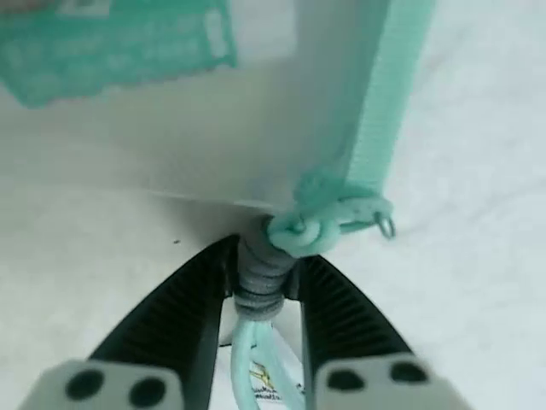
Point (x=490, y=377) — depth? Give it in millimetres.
About 169mm
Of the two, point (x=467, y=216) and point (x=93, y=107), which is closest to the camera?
Point (x=93, y=107)
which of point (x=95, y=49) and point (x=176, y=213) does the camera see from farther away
Point (x=176, y=213)
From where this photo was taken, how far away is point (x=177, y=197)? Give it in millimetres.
About 129mm
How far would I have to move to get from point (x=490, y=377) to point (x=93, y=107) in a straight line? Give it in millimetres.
About 190mm
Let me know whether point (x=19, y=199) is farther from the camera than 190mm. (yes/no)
No
